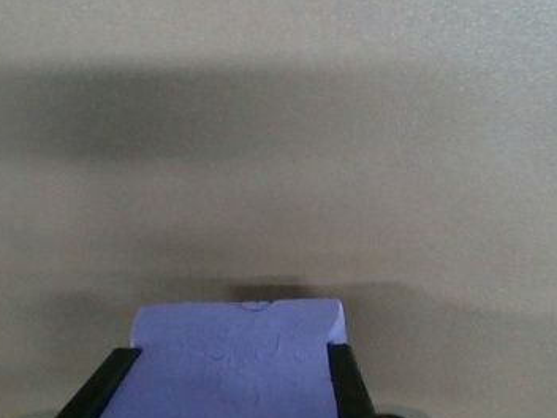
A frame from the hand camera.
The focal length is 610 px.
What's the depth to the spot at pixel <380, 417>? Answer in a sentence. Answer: It's 12.2 centimetres away.
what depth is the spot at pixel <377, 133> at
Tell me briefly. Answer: Looks like 18.2 centimetres.
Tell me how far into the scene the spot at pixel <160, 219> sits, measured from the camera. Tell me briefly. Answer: About 20.2 centimetres.
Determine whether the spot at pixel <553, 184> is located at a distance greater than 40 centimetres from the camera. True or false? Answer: false
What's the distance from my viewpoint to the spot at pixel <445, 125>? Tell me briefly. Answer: Roughly 17.8 centimetres.
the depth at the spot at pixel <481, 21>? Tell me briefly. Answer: 16.8 centimetres or so.
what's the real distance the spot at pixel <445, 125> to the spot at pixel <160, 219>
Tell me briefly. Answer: approx 9.5 centimetres
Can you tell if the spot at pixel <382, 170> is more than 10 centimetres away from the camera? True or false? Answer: true
